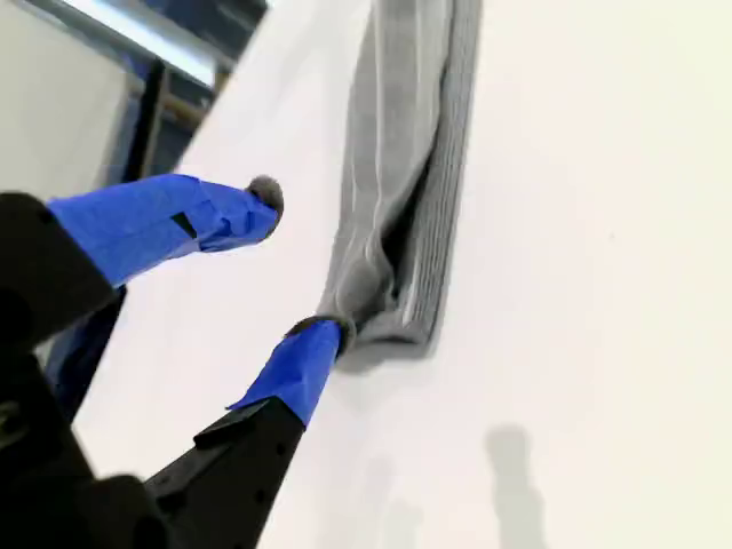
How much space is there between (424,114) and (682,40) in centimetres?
10.0

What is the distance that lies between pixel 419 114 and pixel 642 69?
8.9cm

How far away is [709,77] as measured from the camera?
0.17m

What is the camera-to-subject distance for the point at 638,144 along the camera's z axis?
17.8 centimetres

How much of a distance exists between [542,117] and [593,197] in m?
0.04

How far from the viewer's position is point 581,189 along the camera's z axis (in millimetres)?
188

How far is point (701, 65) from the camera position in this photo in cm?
16.9

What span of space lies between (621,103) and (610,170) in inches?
1.02

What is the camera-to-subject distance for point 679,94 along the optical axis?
17.2 centimetres

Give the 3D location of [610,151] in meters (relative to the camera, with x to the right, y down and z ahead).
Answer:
(0.085, -0.043, 0.185)

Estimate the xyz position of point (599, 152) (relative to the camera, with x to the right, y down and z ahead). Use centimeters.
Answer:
(8.3, -4.4, 18.7)

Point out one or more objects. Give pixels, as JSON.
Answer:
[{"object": "towel", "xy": [400, 172]}]

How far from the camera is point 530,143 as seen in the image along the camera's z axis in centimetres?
21.0

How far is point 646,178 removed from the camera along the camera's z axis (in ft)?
0.56

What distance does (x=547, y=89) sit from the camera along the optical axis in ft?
0.69
